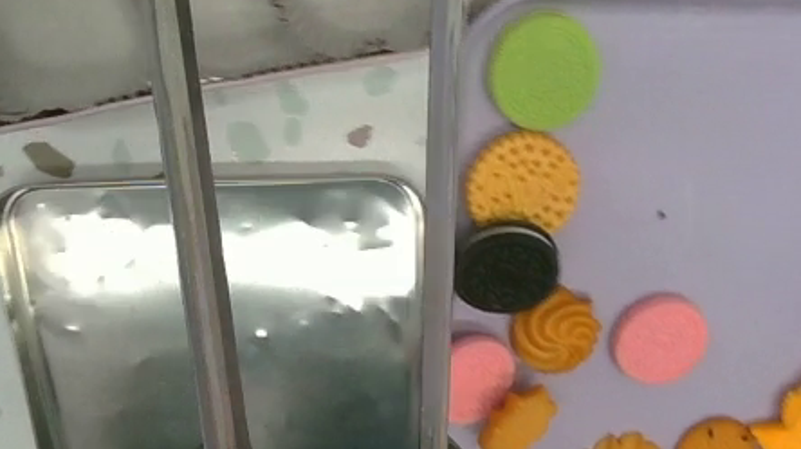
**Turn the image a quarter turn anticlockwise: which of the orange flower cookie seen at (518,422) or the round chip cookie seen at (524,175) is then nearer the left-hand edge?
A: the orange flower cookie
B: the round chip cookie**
B

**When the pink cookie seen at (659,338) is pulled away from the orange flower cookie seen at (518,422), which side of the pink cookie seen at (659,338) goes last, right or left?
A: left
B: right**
A

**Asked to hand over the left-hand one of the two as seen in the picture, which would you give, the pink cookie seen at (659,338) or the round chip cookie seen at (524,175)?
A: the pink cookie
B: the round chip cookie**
B

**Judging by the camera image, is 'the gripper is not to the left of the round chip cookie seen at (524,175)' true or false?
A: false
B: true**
A

